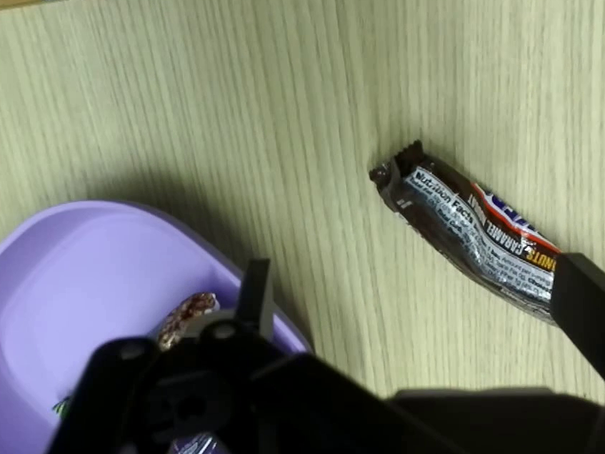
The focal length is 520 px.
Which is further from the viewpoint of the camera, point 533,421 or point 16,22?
point 16,22

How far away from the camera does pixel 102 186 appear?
0.27 m

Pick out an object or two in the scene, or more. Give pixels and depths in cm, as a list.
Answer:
- table (318, 110): 23.8 cm
- lilac dish (96, 280): 28.3 cm
- brown bar (460, 230): 22.2 cm

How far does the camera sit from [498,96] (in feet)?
0.74

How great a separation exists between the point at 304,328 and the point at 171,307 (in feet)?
0.24

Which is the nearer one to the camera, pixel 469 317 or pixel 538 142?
pixel 538 142

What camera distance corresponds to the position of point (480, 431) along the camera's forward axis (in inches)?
3.31

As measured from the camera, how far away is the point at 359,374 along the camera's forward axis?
28.4 cm

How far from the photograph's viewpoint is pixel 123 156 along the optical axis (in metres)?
0.26

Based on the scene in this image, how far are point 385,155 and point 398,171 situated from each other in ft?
0.09

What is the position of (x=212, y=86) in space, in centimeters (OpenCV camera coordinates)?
(-4.1, -6.5, 24.0)

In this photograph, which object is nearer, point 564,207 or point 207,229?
point 564,207

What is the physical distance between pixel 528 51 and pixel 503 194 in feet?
0.21

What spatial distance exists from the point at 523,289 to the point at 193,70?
17.6 cm

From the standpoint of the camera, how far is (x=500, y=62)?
221 millimetres

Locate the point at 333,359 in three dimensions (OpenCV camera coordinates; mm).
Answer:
(17, 71, 282)

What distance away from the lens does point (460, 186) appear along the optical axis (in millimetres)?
220

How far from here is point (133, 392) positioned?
0.308 ft
